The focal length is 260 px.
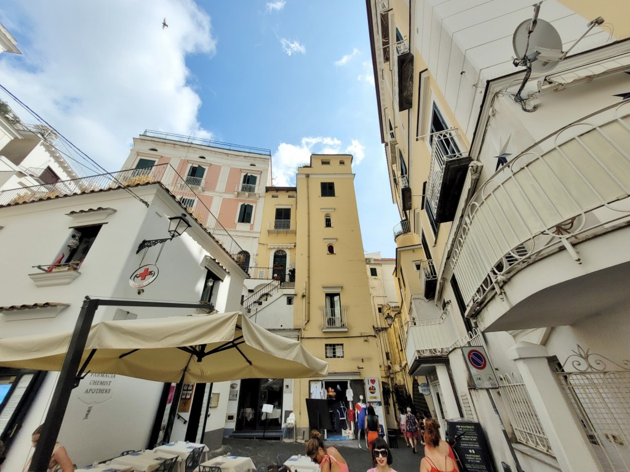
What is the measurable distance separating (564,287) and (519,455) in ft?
15.7

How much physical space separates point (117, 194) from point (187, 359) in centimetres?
579

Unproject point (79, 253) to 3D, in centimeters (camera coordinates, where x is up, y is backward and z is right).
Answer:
(-51, -742, -681)

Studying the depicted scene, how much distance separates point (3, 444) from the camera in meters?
4.35

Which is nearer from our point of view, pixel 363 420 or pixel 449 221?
pixel 449 221

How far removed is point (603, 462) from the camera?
126 inches

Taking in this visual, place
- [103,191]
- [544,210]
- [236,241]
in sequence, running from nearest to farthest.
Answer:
[544,210], [103,191], [236,241]

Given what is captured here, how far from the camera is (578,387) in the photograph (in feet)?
10.6

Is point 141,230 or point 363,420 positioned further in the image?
point 363,420

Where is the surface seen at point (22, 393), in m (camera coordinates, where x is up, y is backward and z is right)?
(-3.09, -5.05, -5.76)

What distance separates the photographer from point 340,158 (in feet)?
73.3

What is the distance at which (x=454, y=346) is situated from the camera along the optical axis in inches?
310

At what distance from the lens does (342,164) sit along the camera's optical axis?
22.1m

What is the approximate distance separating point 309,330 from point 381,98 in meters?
14.5

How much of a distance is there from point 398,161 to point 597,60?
11.4 m

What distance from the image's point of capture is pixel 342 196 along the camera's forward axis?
2031 centimetres

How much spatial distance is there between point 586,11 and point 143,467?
34.7 ft

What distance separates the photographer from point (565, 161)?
8.13ft

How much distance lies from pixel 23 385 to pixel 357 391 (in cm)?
1250

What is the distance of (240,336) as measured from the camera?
4418 millimetres

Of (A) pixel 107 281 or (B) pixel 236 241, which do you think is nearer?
(A) pixel 107 281

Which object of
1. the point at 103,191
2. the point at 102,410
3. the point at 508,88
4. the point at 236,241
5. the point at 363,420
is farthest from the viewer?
the point at 236,241

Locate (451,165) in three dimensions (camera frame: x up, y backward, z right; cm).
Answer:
(138, -496, 264)
